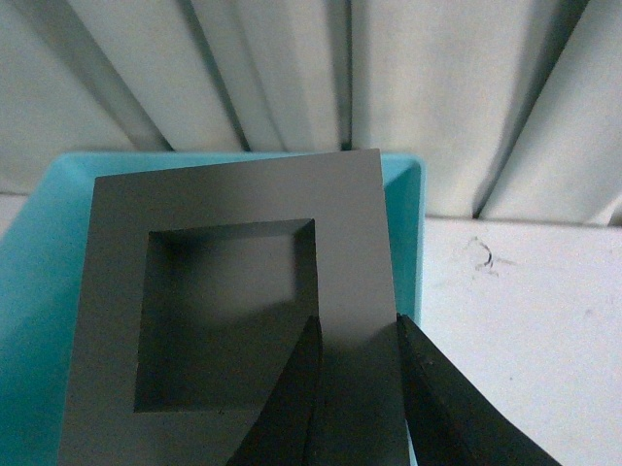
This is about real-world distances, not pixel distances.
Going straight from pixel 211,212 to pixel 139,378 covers 5 cm.
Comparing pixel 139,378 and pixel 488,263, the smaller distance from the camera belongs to pixel 139,378.
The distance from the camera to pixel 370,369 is 9 cm.
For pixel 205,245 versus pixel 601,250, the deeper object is pixel 601,250.
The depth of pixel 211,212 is 11 cm.
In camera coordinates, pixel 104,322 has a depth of 10 cm.
